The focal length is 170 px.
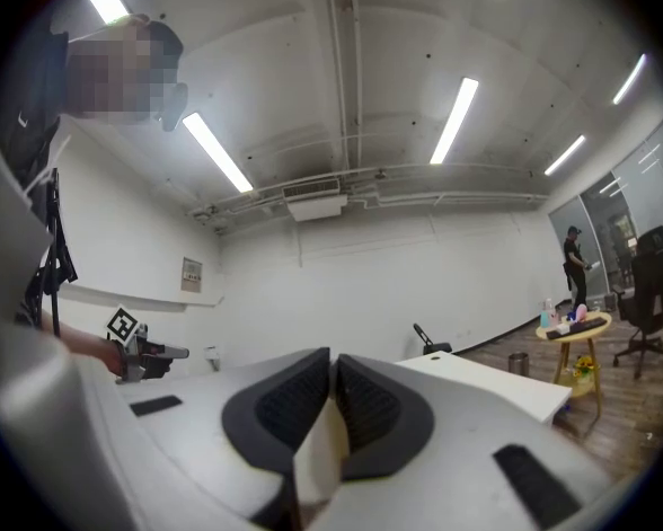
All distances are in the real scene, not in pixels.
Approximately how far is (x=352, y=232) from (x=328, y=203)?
0.759 metres

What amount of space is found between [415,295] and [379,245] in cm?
111.1

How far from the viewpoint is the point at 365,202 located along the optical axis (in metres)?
2.695

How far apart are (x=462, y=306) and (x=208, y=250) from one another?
16.329ft

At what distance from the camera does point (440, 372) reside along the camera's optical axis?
2.382 ft

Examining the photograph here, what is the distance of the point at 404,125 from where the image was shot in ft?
6.909

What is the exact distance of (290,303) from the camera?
9.613 ft

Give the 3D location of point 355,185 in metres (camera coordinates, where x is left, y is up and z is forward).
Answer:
(-0.412, 1.367, 2.721)

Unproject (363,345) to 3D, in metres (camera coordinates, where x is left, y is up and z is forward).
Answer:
(-0.527, -1.321, 2.624)

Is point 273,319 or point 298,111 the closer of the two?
point 298,111

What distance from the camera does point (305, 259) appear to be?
311.8 cm

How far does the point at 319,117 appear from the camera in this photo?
1821 mm

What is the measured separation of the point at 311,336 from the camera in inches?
108.28

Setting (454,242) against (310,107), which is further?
(454,242)

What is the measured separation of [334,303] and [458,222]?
2.996 metres

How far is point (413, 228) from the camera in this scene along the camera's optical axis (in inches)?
120.38

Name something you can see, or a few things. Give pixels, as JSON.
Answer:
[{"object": "soap dish", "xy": [321, 451]}]

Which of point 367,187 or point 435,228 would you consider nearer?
point 367,187
